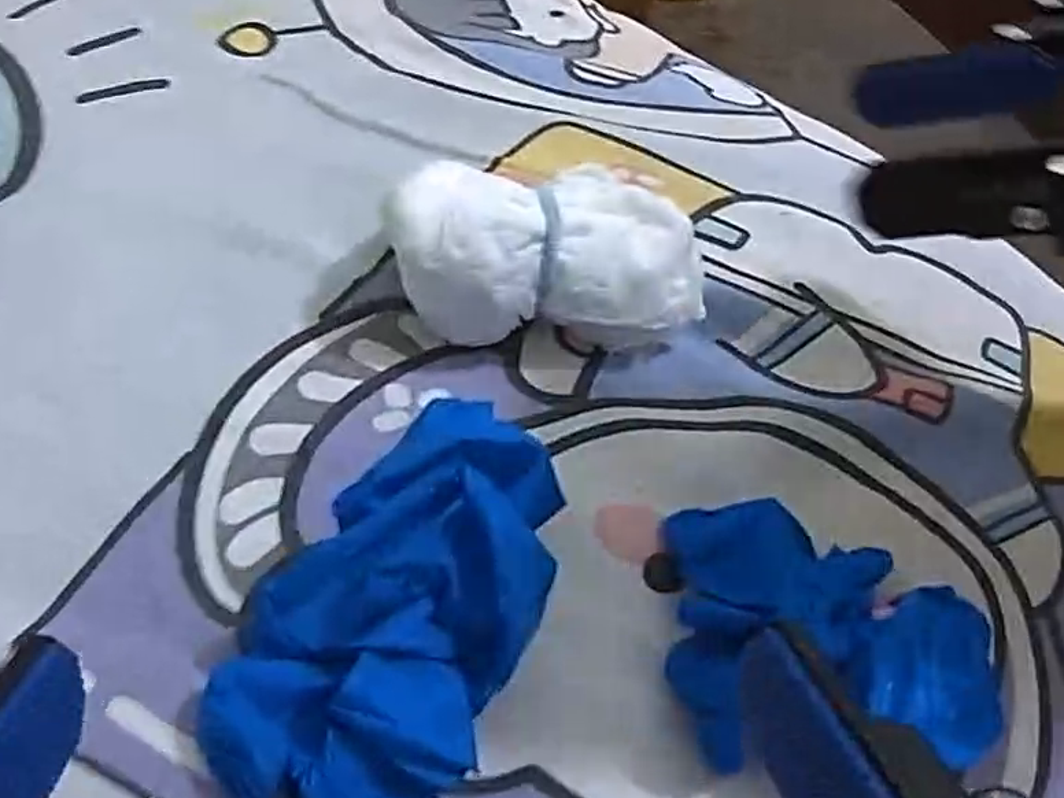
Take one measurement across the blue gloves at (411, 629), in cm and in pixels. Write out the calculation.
Physical span ≈ 4.6 cm
Edges: (279, 565), (510, 677)
Span in the image = √((510 − 279)² + (677 − 565)²) = 257 px
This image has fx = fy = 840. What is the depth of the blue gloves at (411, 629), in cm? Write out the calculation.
Depth = focal length × physical span ÷ span in the image = 840 × 4.6 ÷ 257 = 15.0 cm
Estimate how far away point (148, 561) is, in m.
0.174
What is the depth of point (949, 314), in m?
0.234
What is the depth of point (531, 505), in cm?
15.5
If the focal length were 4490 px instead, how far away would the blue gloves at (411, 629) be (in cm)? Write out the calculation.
Depth = focal length × physical span ÷ span in the image = 4490 × 4.6 ÷ 257 = 80.4 cm
